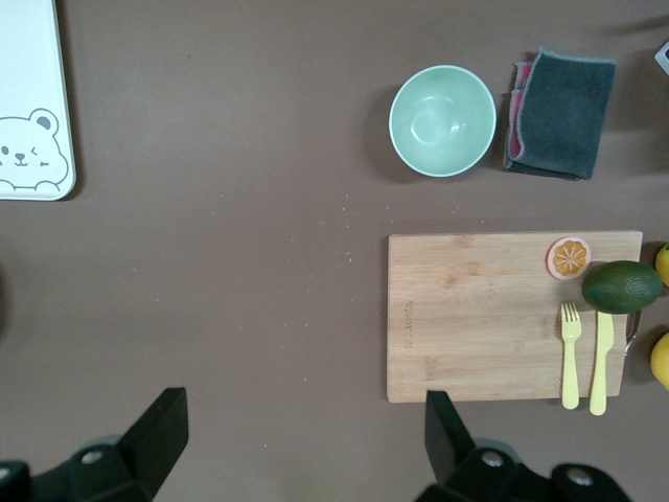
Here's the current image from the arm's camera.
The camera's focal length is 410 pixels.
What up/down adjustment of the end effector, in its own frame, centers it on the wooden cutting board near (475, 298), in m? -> The gripper's vertical error to the wooden cutting board near (475, 298), expressed in its own frame, is 0.043 m down.
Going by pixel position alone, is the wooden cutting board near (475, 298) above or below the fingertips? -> In the photo, the wooden cutting board near (475, 298) is above the fingertips.
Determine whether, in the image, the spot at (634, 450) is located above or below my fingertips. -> The spot at (634, 450) appears below the fingertips in the image.
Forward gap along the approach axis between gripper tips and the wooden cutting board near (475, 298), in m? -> 0.362 m or so.
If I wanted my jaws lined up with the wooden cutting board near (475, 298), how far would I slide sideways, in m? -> 0.195 m to the right to line up with the wooden cutting board near (475, 298).
